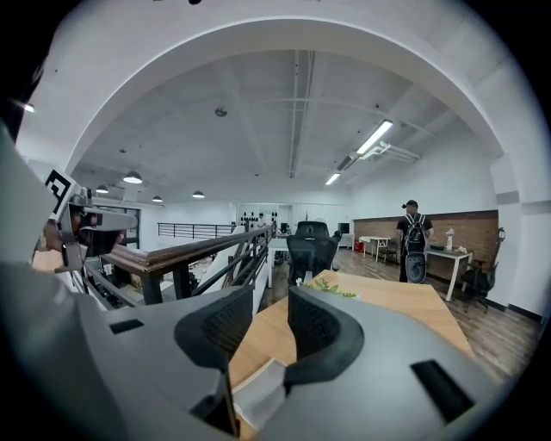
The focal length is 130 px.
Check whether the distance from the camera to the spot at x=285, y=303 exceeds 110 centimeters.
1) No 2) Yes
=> 1
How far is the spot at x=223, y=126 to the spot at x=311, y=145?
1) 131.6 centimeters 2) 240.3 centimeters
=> 2
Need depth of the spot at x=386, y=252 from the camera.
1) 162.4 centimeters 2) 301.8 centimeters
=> 2
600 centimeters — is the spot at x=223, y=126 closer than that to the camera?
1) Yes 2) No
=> 1
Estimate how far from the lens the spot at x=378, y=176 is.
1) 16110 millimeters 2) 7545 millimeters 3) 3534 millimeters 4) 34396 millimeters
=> 3
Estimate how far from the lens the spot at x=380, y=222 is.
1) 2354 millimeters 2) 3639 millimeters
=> 2
